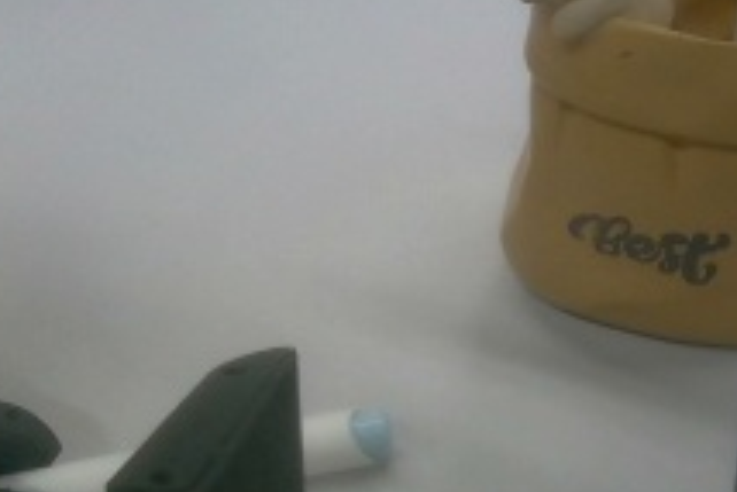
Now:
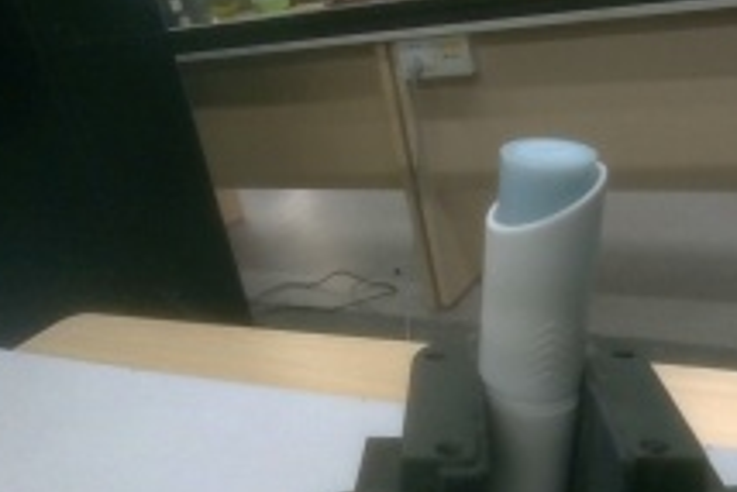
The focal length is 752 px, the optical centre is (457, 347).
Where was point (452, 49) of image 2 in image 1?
out of view
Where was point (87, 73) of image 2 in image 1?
out of view
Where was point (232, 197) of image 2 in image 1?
out of view
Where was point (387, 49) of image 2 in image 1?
out of view
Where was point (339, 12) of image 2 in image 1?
out of view
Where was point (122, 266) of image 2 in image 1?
out of view
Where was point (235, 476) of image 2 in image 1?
out of view
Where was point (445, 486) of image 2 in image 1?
on the gripper
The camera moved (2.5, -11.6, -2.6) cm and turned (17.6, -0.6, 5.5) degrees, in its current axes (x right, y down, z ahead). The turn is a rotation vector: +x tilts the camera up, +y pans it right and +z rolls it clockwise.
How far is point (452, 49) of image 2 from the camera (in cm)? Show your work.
Match in image 1: out of view, so can't triangulate
Estimated depth ≈ 156.3 cm
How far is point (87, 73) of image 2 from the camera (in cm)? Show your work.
Match in image 1: out of view, so can't triangulate
Estimated depth ≈ 128.2 cm
